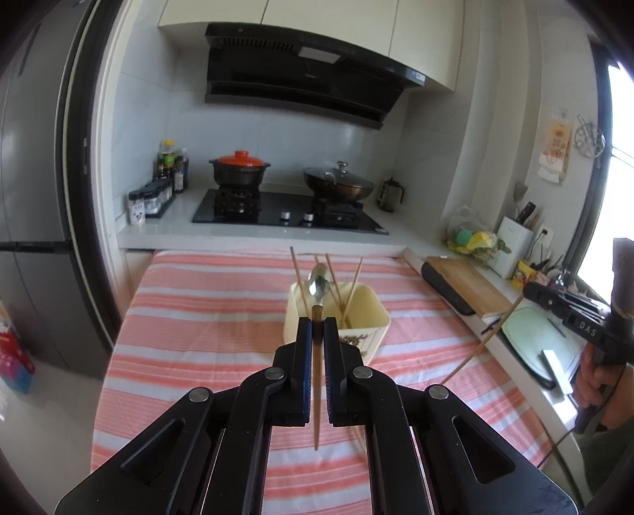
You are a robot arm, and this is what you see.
hey which is further back, the surface at (325, 257) or the surface at (376, 115)
Tell me briefly.
The surface at (376, 115) is farther.

From where this photo was taken, how far away is the surface at (479, 159)? Tell me briefly.
0.885 m.

Depth-wise, which is further back, the surface at (228, 148) or the surface at (231, 363)? Tell me briefly.
The surface at (228, 148), I'd say.

